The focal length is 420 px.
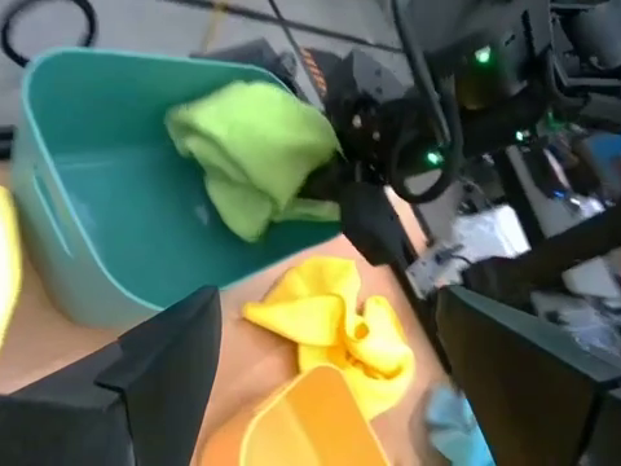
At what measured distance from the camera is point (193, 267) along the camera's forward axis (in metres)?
0.407

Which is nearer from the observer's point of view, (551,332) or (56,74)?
(551,332)

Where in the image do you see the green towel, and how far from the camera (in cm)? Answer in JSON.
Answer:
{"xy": [252, 149], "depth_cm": 34.5}

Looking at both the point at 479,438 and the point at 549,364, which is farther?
the point at 479,438

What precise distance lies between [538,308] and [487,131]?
2.976 feet

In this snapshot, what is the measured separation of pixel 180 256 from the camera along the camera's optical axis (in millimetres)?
402

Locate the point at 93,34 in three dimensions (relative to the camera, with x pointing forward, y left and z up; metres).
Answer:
(1.500, 0.796, 0.729)

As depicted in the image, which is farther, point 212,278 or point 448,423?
point 448,423

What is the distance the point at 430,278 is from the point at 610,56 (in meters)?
0.511

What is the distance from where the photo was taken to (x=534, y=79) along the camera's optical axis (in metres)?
0.259

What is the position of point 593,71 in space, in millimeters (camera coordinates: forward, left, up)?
(260, -171, 98)

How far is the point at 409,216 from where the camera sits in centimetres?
80.7

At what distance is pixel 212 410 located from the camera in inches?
14.54

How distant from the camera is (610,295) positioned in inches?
49.96

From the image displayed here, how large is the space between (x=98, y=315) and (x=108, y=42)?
1591mm

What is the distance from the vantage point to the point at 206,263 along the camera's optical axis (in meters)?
0.419

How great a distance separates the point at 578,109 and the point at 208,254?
1.081 feet

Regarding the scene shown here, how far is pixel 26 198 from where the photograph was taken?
0.885ft
